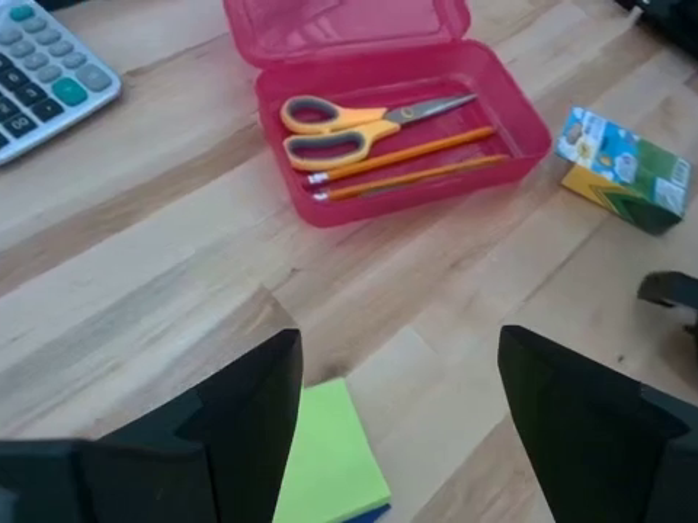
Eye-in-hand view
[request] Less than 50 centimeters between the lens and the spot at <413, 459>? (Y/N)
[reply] Y
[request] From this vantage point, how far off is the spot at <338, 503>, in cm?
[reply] Roughly 25.4 centimeters from the viewpoint.
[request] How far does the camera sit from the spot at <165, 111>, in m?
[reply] Estimated at 0.388 meters.
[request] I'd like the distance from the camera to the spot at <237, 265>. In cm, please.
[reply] I'd estimate 33.4 centimeters.
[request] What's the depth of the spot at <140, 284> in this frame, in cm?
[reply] It's about 31.6 centimeters away.
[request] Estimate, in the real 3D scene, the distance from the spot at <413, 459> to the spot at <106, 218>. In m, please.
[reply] It comes to 0.266 meters.
